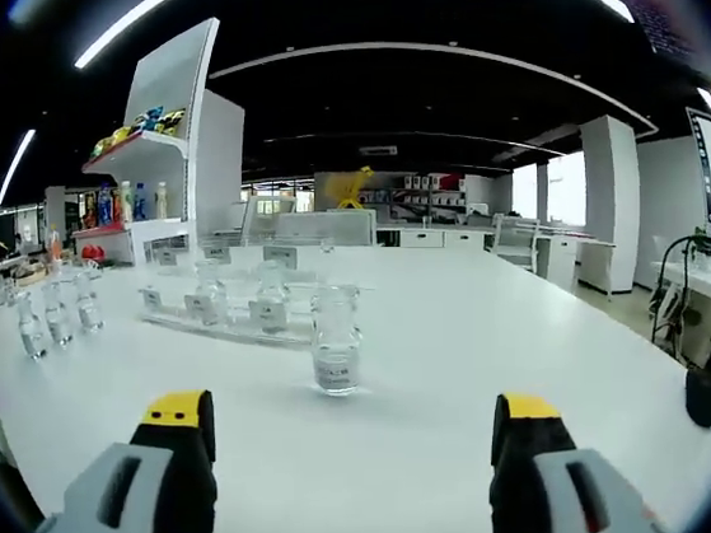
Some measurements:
Checking: how far is the spot at x=435, y=405 from my camera right now? Tell me briefly.
Estimated at 0.202 metres.
Find the distance between the spot at x=284, y=303 and the camera. Tell me briefly.
Roughly 0.317 metres from the viewpoint.
Say which is nearer to the lens: the spot at x=179, y=223 or the spot at x=406, y=377. Tell me briefly.
The nearer one is the spot at x=406, y=377.
Not the pixel distance, the real one: how far is the spot at x=486, y=295 from the spot at x=435, y=405? Tell me briefly.
Best guess: 0.351 metres.
Estimate depth: the spot at x=486, y=295. Tell me briefly.
Somewhere near 0.490 metres.
Which one is more distant from the lens: the spot at x=326, y=410 or the spot at x=174, y=196? Tell me briefly.
The spot at x=174, y=196 is further.
